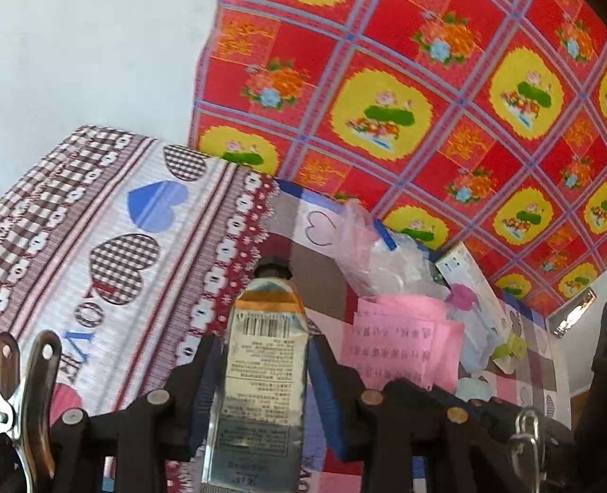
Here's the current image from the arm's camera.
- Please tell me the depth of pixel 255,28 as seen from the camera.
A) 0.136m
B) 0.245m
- B
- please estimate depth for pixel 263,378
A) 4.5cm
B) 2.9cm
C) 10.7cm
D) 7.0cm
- C
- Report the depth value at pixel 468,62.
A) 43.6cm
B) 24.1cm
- B
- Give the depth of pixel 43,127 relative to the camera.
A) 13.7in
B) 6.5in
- A
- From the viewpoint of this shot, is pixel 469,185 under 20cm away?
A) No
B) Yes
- A
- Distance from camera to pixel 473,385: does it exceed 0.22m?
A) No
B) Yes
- B
